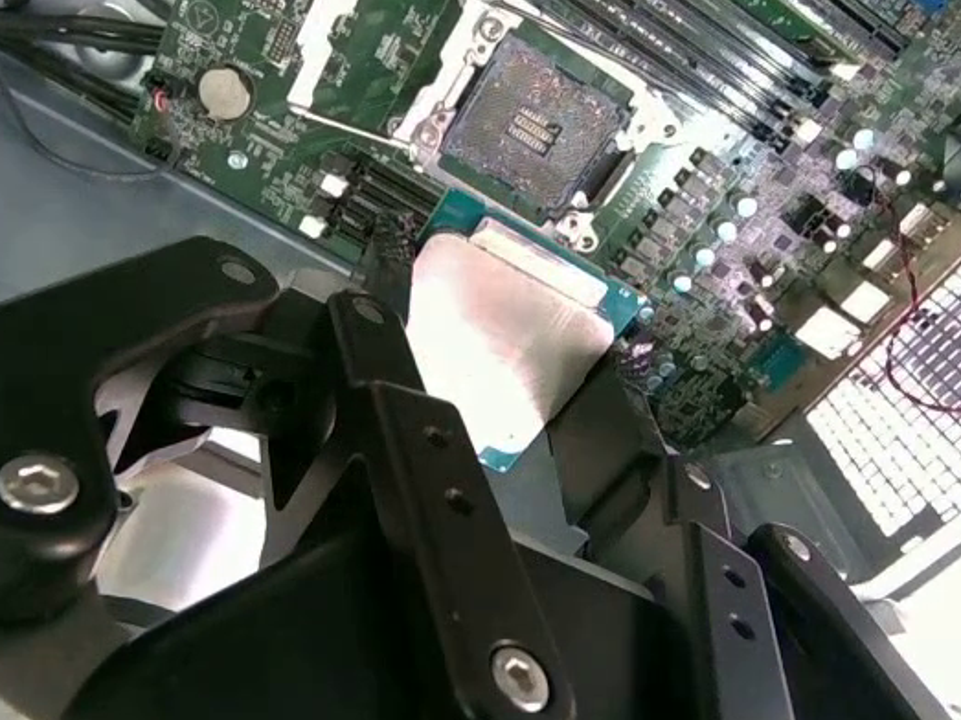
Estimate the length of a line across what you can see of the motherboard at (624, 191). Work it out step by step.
True size ≈ 29.8 cm
Edges: (219, 191), (943, 191)
Apparent size = 943 - 219 = 724 px
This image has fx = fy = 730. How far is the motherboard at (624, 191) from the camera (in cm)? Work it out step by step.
Depth = focal length * true size / apparent size = 730 * 29.8 / 724 = 30.0 cm
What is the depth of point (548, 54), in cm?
27.9
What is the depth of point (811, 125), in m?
0.27
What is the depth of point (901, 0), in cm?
26.5
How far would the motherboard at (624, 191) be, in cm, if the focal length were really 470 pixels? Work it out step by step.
Depth = focal length * true size / apparent size = 470 * 29.8 / 724 = 19.3 cm
